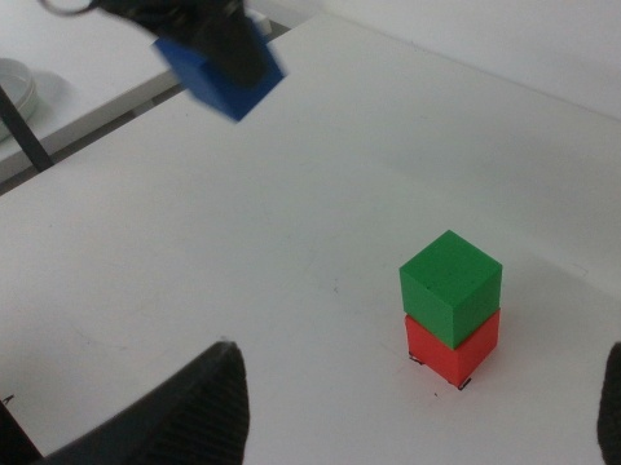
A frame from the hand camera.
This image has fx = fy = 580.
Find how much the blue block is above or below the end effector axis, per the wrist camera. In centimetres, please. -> Should be 2.5 centimetres up.
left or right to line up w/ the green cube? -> The green cube? right.
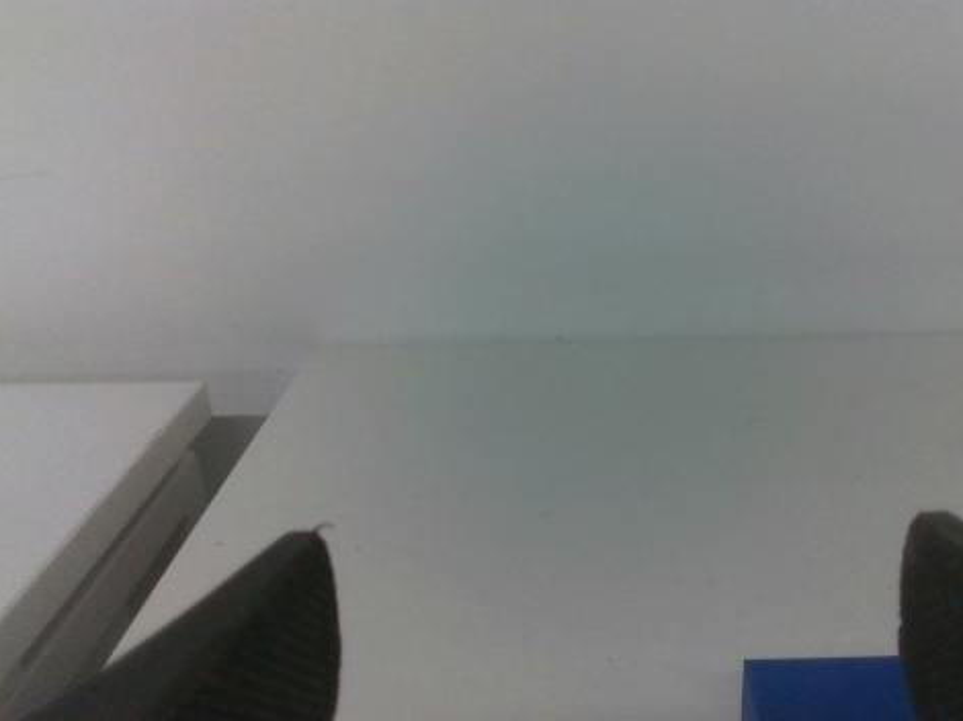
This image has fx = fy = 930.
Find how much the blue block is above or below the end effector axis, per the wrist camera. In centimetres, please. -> Should be 13.5 centimetres down.
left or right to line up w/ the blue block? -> The blue block? right.
